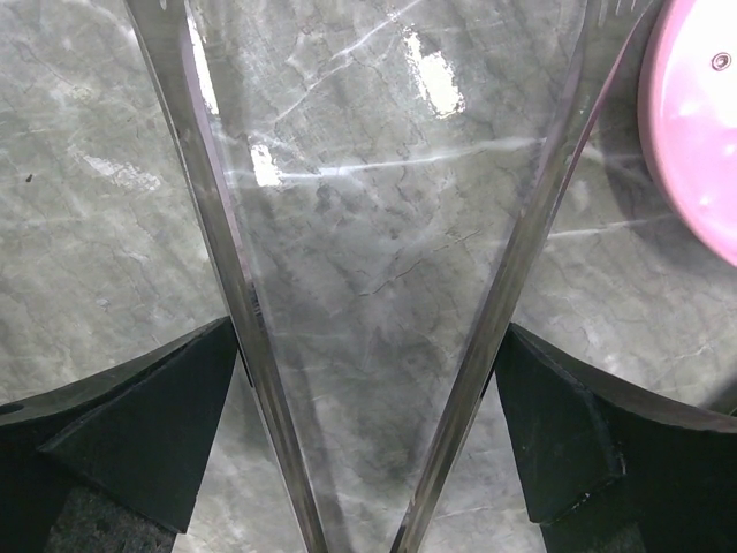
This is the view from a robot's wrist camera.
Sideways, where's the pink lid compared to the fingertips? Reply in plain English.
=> Roughly 0.09 meters right for the pink lid.
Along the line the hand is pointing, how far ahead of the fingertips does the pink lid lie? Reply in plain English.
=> 0.04 meters.
